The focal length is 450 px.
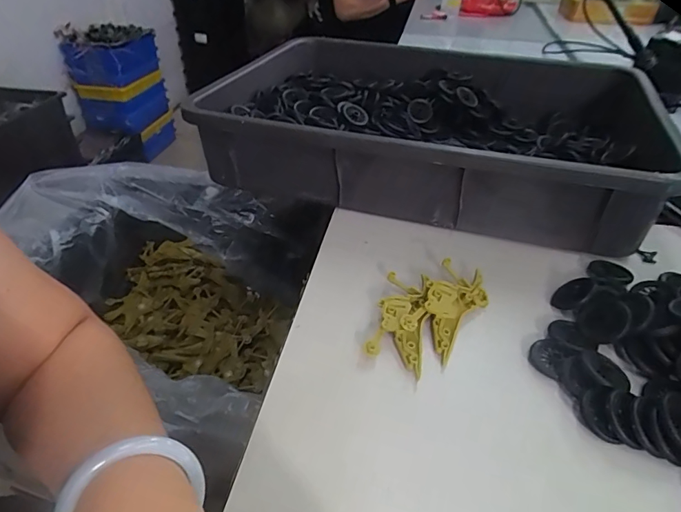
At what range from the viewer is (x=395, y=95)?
66.6 centimetres

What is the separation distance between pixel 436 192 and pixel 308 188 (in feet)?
0.457

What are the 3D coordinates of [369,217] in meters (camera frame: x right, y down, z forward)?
(0.032, -0.043, 0.504)

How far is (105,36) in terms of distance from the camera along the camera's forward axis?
6.343 feet

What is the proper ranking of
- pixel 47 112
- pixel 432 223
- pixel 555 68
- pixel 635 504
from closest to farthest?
pixel 635 504 → pixel 432 223 → pixel 555 68 → pixel 47 112

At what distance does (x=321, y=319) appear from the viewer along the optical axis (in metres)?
0.380

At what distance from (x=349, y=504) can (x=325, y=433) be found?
0.050 meters

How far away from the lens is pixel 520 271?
0.426 m

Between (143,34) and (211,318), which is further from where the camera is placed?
(143,34)

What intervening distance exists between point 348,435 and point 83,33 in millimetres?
2224

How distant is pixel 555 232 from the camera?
0.435 meters

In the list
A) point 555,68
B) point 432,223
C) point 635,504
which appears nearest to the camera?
point 635,504

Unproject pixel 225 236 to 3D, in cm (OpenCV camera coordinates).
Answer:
(-19.8, -3.4, 78.2)

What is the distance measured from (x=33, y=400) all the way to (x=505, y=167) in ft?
1.254

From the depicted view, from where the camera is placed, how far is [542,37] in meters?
1.104

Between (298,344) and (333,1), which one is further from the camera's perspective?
(333,1)

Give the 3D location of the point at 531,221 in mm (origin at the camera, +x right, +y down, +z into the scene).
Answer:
(184, -33, 436)

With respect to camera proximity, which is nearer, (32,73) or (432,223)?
(432,223)

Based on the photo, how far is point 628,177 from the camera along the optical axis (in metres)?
0.368

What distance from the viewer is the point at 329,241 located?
46.9 centimetres

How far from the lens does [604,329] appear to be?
0.348 metres

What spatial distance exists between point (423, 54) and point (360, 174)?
0.307m

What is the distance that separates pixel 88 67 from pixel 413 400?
7.078 ft
